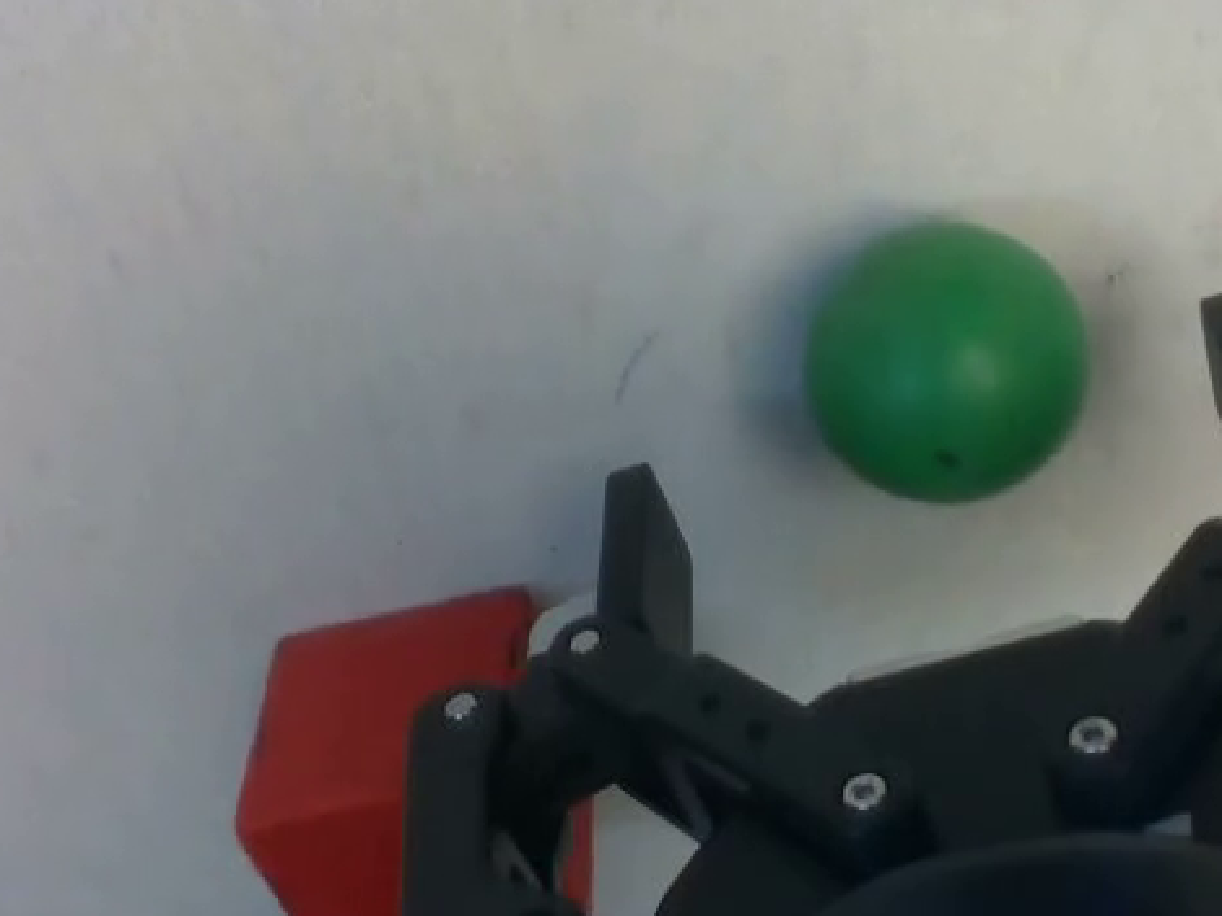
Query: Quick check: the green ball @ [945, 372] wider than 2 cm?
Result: Yes.
